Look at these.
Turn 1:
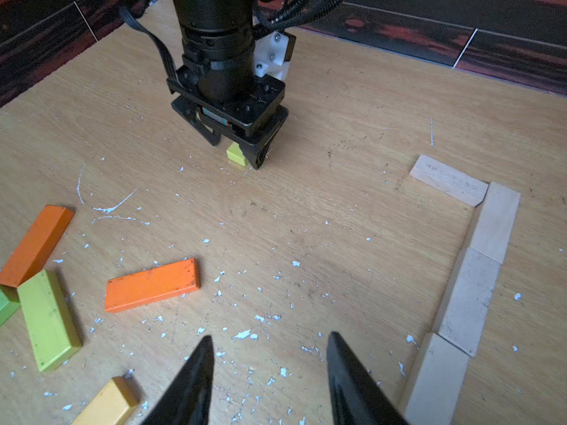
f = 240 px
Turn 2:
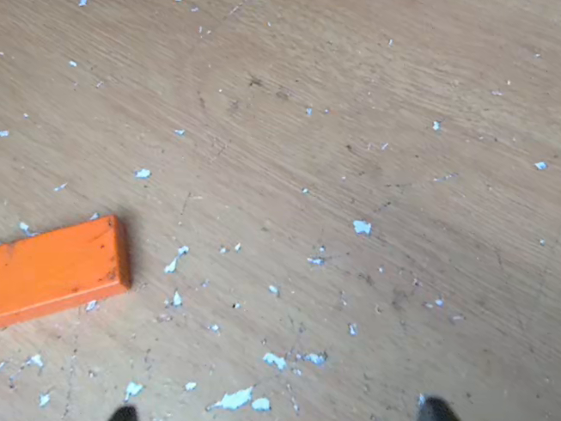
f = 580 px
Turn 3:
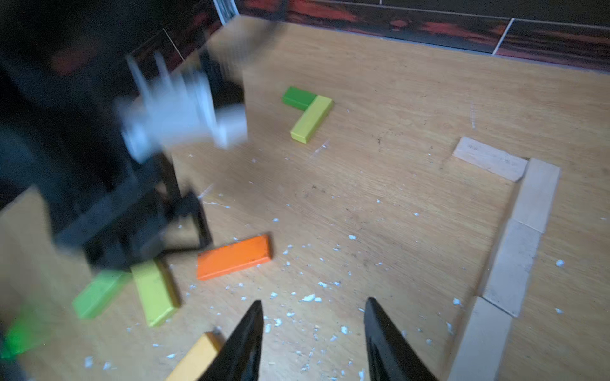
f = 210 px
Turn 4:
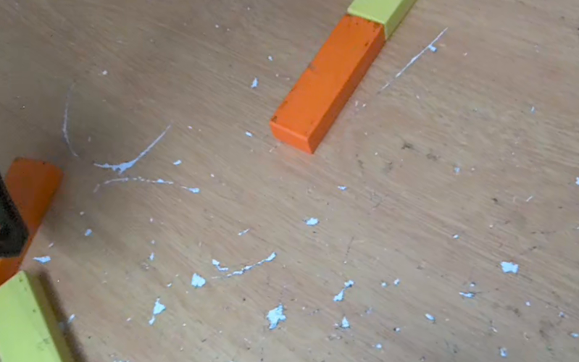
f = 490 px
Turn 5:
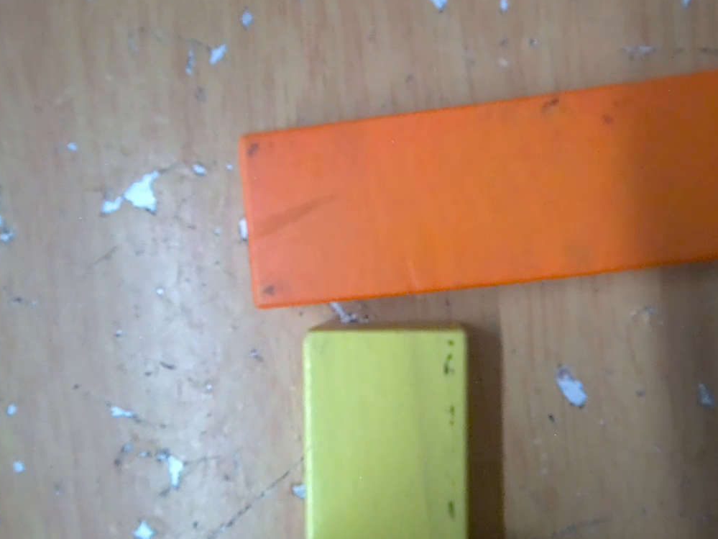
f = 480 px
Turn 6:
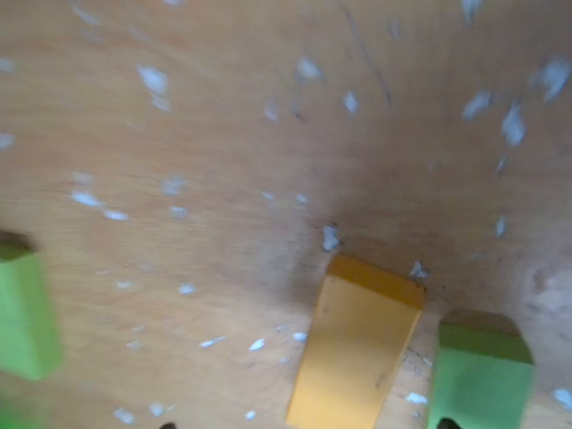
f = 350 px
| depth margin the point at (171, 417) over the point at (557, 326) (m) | 0.071 |
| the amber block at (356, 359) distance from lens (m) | 0.102 |
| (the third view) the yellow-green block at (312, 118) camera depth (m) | 0.348 |
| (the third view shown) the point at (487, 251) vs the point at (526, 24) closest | point at (487, 251) |
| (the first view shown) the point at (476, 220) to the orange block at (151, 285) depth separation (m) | 0.043 |
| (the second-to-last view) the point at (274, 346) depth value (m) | 0.099 |
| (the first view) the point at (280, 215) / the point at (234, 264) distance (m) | 0.074 |
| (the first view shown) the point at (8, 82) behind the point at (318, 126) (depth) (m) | 0.052 |
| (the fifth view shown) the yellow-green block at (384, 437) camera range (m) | 0.083 |
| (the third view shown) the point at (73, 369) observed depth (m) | 0.239 |
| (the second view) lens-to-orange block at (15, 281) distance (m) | 0.245 |
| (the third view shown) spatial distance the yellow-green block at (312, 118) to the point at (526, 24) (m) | 0.378 |
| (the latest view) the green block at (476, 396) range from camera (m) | 0.094 |
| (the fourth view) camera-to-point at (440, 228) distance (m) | 0.248 |
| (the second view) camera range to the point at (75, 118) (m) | 0.279 |
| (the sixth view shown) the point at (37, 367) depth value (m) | 0.172 |
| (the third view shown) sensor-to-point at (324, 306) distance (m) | 0.230 |
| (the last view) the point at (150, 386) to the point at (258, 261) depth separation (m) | 0.040 |
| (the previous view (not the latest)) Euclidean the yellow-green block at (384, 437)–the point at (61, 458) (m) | 0.072 |
